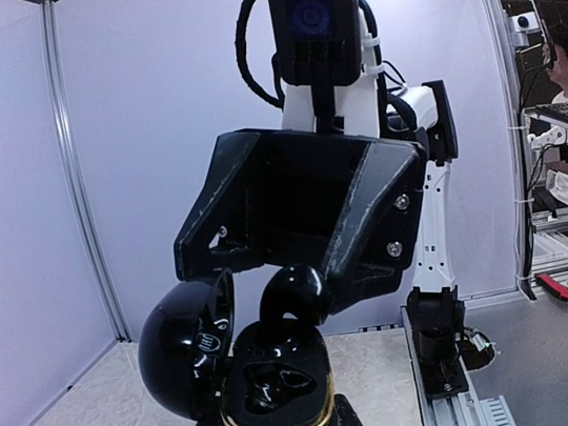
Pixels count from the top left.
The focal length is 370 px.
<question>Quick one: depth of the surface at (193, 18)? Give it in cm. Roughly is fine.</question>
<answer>Estimated at 72 centimeters.</answer>
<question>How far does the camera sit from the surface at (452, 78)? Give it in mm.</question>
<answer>About 668 millimeters from the camera.</answer>
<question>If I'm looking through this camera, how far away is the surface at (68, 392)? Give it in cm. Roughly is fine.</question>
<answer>Roughly 64 centimeters from the viewpoint.</answer>
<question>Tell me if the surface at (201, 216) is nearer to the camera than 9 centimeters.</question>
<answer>no</answer>
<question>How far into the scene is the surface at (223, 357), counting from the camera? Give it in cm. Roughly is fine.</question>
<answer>8 centimeters or so.</answer>
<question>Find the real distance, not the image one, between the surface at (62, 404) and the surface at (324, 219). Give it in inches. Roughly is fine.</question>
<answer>It's about 29 inches.</answer>
